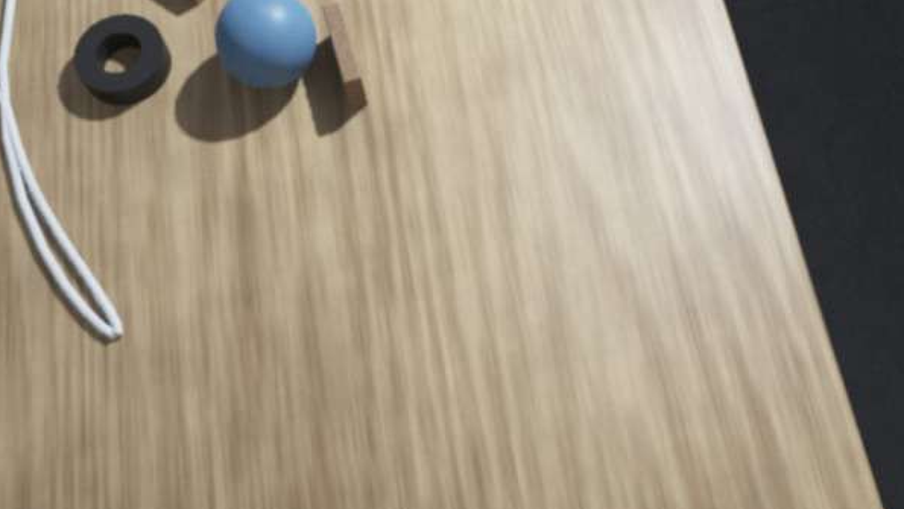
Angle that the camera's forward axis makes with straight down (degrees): 22 deg
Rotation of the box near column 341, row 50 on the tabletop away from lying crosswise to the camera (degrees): 74 deg
